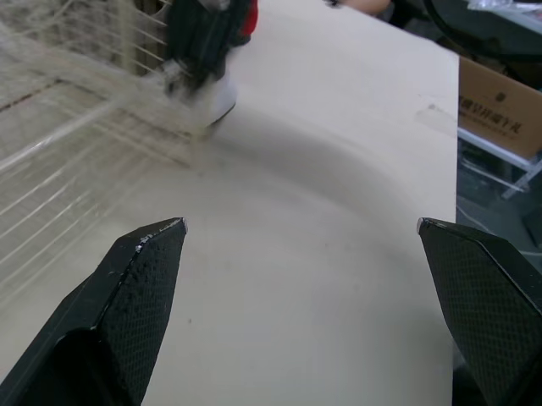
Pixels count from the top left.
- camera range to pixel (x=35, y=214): 0.19 m
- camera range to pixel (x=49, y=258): 0.18 m
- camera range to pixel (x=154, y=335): 0.07 m
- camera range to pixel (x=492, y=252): 0.07 m
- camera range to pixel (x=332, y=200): 0.28 m
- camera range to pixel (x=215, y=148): 0.28 m
